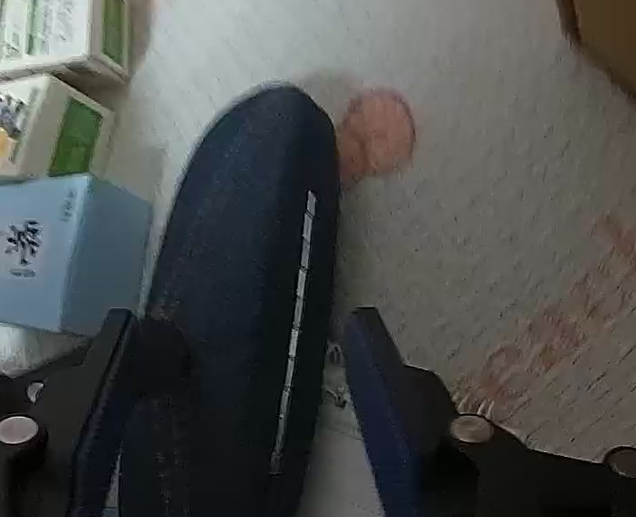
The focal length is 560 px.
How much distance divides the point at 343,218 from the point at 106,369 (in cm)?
10.5

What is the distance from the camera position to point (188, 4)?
24.6 cm

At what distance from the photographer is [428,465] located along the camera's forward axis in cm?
8.4

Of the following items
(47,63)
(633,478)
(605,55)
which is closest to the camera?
(633,478)

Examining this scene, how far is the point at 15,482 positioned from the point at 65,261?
135 mm

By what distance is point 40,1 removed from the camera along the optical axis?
0.220 meters

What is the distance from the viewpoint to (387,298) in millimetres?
170

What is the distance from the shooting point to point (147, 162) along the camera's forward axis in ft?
0.765

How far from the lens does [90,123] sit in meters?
0.235

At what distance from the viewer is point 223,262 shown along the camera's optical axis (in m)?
0.164

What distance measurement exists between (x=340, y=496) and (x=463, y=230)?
0.279 feet

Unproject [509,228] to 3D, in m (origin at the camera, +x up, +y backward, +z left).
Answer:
(0.007, -0.157, -0.056)

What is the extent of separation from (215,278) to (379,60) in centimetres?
9.7

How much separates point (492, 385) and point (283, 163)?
3.45 inches

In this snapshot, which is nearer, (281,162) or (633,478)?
(633,478)

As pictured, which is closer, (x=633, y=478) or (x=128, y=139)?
(x=633, y=478)

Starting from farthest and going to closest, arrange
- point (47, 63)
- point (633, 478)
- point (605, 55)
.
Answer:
point (47, 63)
point (605, 55)
point (633, 478)

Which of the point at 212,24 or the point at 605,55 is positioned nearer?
the point at 605,55

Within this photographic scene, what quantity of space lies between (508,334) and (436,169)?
0.184 feet

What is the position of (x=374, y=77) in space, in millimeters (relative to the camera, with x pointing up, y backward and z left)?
(63, -192, -21)

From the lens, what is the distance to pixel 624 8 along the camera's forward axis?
0.114 meters

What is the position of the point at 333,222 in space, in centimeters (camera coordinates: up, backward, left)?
(1.1, -17.0, -0.5)

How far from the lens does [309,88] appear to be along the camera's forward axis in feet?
0.666
